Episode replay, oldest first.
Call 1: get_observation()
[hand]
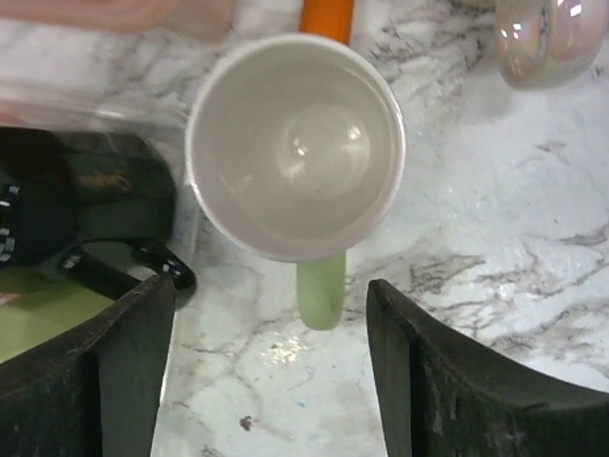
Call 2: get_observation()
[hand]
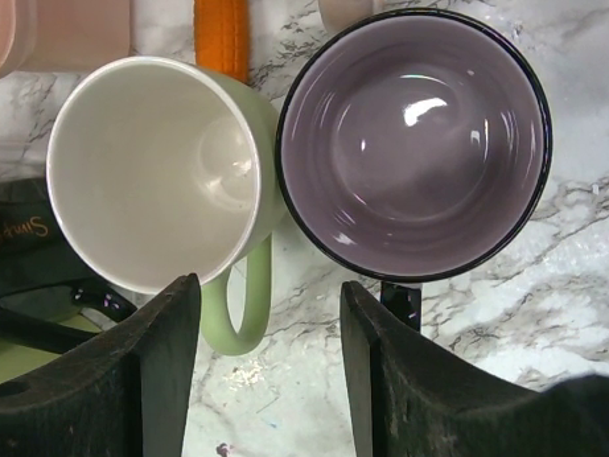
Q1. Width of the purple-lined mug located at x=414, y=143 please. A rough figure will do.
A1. About 0.09 meters

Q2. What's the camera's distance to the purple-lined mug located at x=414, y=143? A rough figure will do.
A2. About 0.24 meters

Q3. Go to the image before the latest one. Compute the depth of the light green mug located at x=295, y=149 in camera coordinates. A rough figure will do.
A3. About 0.28 meters

